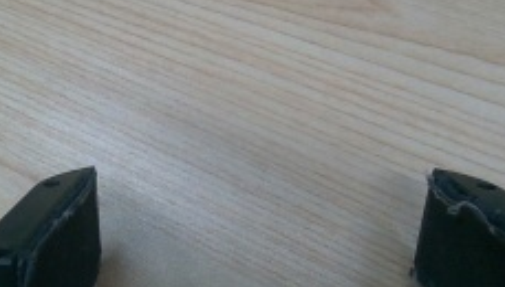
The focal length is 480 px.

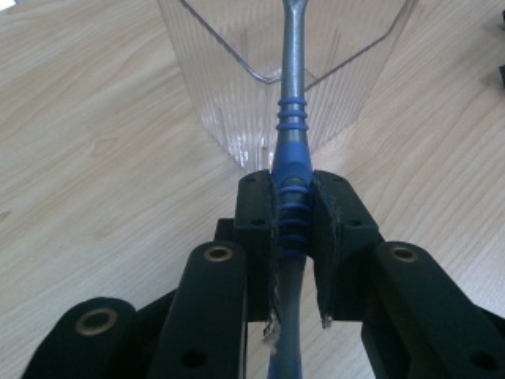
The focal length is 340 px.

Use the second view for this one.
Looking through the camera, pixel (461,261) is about 0.211 m away.
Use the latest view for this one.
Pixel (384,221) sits 0.222 m from the camera.
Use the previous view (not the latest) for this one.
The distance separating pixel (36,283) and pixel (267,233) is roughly 0.057 m.
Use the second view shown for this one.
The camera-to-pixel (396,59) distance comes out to 0.286 m.
